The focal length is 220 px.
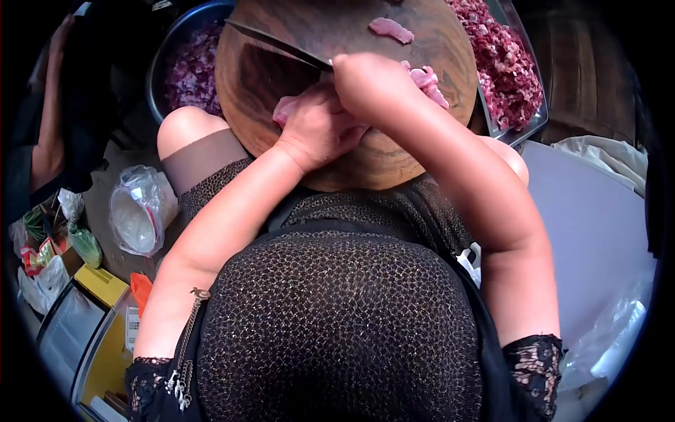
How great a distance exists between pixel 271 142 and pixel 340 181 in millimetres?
131

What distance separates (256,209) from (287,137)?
0.350ft

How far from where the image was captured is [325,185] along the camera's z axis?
0.36m

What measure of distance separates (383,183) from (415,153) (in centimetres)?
17.3

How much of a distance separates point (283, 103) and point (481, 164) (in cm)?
27.9

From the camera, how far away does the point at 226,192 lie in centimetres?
25.1

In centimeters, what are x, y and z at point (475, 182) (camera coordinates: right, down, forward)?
(12.8, -2.0, 16.6)

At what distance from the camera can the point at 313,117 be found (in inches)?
10.17

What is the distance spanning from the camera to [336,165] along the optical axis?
1.154 feet

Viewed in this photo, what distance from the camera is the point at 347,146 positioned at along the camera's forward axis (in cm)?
30.0

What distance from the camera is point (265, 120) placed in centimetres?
30.9

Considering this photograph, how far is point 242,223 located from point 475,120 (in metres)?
0.58

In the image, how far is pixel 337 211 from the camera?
308mm

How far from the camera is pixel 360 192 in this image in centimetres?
36.7

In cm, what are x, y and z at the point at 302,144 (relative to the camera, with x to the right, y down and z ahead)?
(-4.1, -7.7, 27.3)

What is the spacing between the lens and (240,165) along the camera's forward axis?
312 mm

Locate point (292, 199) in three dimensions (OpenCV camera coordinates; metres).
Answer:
(-0.069, -0.007, 0.350)

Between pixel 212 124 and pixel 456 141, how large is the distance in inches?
12.37
